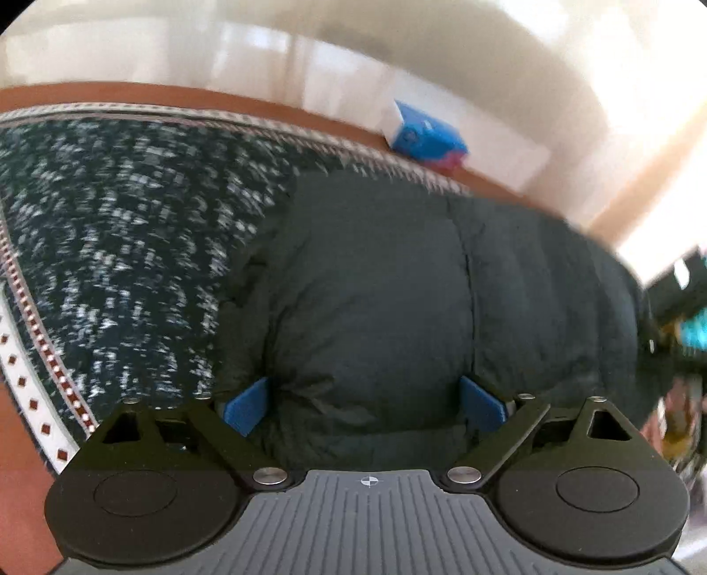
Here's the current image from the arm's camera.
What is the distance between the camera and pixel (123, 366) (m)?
about 0.18 m
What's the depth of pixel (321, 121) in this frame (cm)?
about 45 cm
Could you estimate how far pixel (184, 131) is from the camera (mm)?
about 315 mm
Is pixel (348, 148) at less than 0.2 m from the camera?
nope
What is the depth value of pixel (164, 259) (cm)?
about 23 cm
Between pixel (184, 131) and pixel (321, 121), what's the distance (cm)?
about 22 cm
